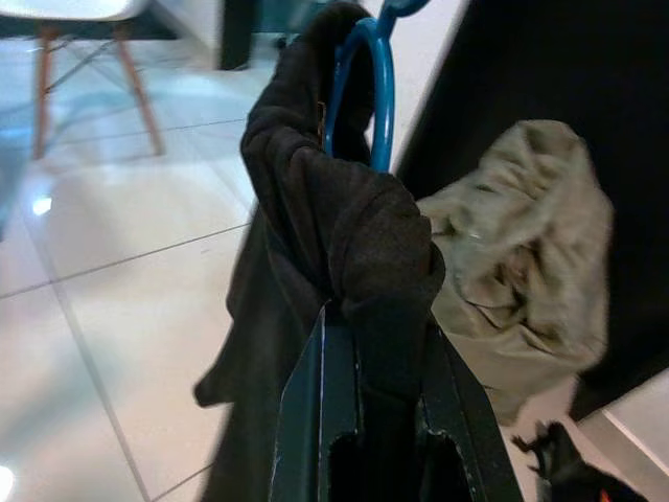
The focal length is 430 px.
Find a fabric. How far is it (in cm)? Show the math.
Pixel: (521, 229)
Edge pixels: (473, 172), (591, 364)
Size in the image = √((591 − 473)² + (364 − 172)²) = 225 px
True size ≈ 42.6 cm
Depth = focal length × true size ÷ size in the image = 430 × 42.6 ÷ 225 = 81.4 cm
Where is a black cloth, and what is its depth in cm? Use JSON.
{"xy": [340, 234], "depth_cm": 8.5}
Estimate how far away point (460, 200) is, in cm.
88.2
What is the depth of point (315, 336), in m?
0.08
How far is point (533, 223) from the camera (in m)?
0.76
